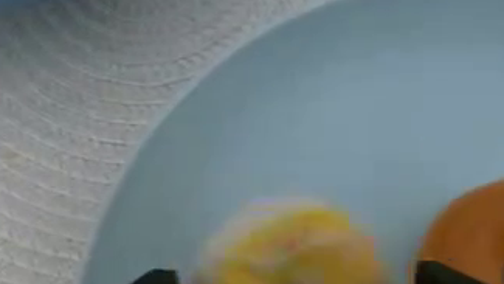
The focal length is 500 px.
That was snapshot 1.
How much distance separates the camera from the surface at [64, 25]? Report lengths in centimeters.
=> 13.9
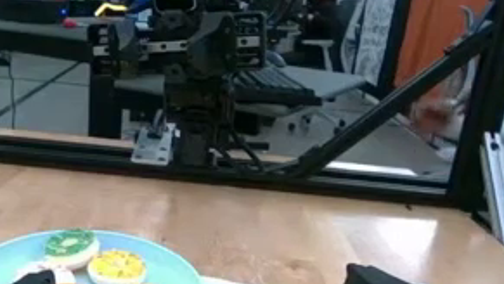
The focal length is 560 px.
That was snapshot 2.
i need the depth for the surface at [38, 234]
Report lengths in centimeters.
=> 47.7
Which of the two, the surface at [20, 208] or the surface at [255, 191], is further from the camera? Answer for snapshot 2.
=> surface at [255, 191]
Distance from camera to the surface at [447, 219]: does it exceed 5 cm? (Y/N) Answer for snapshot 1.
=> Y.
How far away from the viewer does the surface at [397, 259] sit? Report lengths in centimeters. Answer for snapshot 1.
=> 12.5
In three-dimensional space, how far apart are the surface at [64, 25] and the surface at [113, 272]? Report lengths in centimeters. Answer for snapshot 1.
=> 6.7
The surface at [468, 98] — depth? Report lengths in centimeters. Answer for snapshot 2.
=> 79.4
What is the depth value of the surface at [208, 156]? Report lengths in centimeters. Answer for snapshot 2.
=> 77.6
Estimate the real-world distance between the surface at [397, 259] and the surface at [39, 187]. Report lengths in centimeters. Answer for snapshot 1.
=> 9.5
